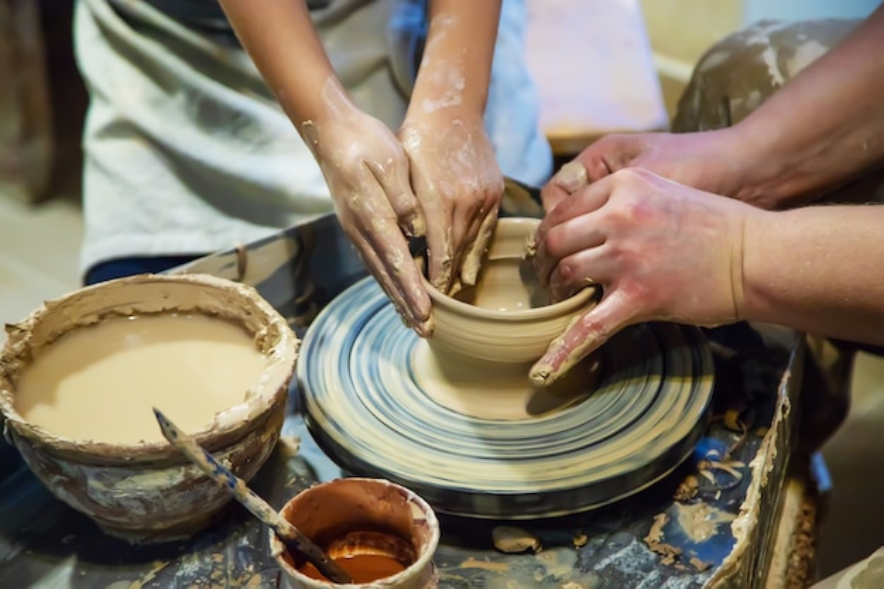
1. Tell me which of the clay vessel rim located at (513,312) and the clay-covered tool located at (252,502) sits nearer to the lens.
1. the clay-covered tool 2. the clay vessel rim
1
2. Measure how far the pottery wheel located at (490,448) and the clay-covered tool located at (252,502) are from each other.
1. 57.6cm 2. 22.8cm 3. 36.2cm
2
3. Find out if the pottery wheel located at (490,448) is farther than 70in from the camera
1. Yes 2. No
2
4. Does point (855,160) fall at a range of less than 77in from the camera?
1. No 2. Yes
2
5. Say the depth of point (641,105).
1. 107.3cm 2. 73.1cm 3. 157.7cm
3
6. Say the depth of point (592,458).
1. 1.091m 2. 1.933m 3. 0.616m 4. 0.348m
1
